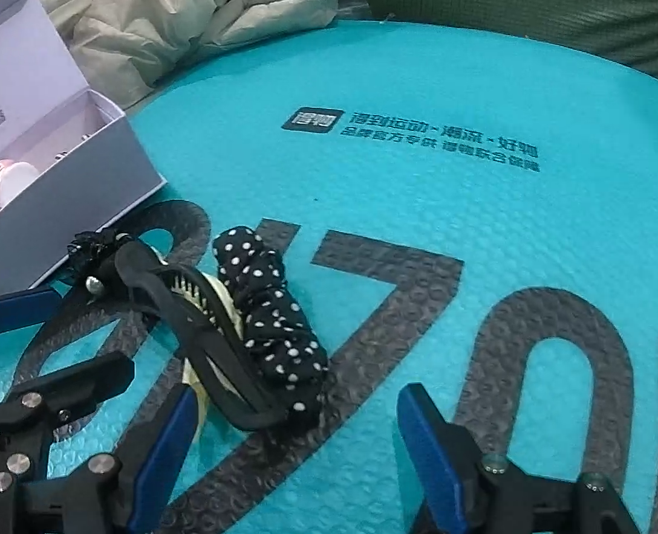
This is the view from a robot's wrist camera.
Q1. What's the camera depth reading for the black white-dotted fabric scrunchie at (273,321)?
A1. The depth is 13.6 centimetres.

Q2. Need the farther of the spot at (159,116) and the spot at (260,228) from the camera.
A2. The spot at (159,116) is more distant.

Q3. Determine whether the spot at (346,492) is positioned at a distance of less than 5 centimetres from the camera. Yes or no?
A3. no

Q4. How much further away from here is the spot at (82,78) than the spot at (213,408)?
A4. I'd say 17.3 centimetres.

